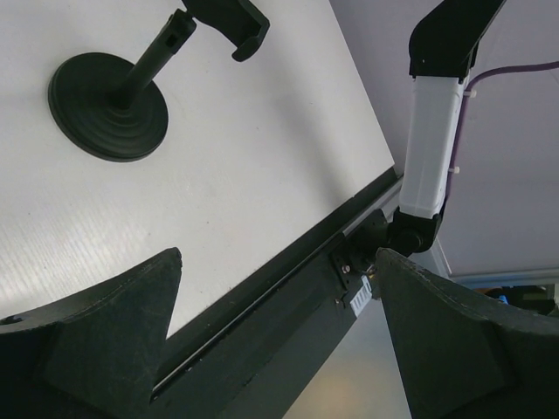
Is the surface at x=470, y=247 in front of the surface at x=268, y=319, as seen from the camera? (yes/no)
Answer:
no
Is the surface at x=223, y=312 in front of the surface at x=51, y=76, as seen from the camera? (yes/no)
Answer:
no
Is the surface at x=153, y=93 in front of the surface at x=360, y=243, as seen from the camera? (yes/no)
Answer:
yes
